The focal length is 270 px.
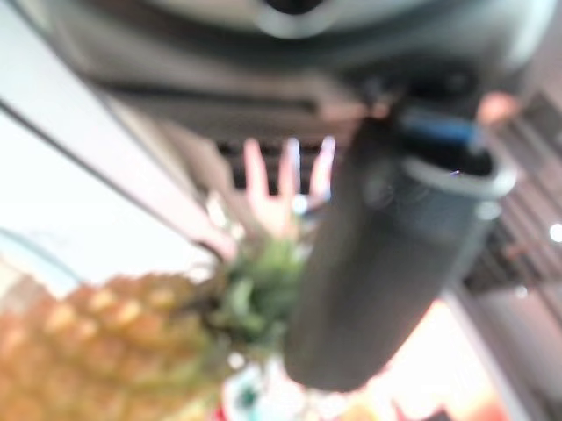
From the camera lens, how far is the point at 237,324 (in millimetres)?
113

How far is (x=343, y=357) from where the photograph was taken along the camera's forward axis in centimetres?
8.4

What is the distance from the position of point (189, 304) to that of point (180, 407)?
0.125 feet

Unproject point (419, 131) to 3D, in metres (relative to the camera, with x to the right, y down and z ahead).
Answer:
(0.024, -0.017, 0.050)

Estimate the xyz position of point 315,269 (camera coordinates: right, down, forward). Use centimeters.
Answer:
(0.6, 1.3, 7.0)

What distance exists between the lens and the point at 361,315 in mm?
68

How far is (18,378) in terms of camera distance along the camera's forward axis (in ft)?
0.31

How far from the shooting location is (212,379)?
0.11m

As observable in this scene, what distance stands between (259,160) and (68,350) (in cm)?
10.5

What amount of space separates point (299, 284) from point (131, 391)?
0.08 m

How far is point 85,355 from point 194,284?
4.6 cm

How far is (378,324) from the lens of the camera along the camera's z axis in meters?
0.07

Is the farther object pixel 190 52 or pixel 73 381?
pixel 73 381

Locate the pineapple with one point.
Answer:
(96,342)

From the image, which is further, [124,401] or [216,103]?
[124,401]

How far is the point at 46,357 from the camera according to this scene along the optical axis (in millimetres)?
99

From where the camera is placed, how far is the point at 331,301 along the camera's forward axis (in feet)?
0.23

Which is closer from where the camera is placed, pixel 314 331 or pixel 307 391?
pixel 314 331
